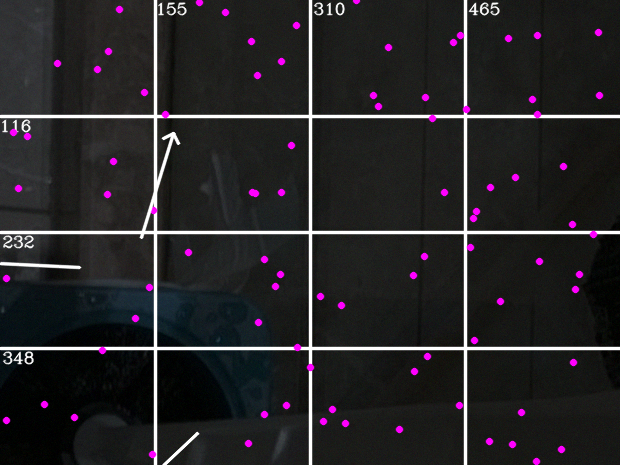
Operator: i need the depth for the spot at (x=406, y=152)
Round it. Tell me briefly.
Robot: 0.49 m.
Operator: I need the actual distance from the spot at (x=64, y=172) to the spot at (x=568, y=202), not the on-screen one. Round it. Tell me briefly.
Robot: About 0.30 m, straight-line.
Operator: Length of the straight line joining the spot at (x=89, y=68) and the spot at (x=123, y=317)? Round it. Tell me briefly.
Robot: About 0.17 m.
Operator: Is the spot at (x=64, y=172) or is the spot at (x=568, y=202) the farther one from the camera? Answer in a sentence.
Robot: The spot at (x=568, y=202) is deeper.
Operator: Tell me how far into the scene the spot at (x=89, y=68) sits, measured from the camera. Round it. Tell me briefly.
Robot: About 0.39 m from the camera.
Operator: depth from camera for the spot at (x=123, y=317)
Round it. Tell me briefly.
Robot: Approximately 0.26 m.
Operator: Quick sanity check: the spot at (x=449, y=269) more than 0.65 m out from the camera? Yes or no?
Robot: No.
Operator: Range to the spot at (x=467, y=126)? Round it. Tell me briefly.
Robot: Close to 0.52 m.
